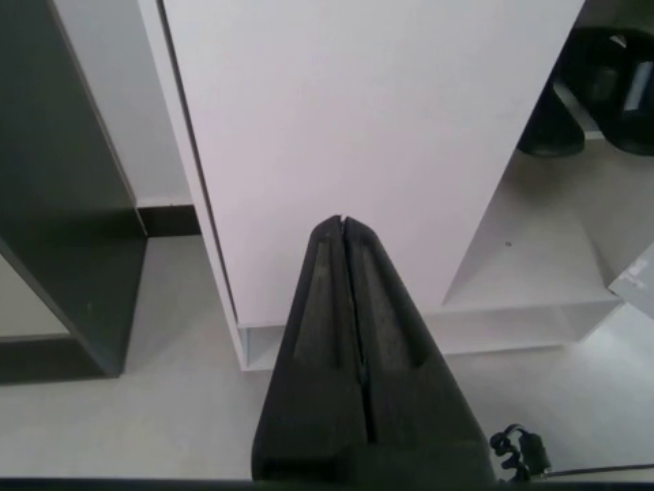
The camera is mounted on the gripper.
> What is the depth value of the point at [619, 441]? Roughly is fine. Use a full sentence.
Measured from the camera, the point at [619, 441] is 54 cm away.
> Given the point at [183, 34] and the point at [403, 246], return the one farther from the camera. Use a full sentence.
Out of the point at [183, 34] and the point at [403, 246], the one further from the camera is the point at [403, 246].
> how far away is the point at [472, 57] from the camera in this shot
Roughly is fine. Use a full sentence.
The point at [472, 57] lies at roughly 26 cm from the camera.
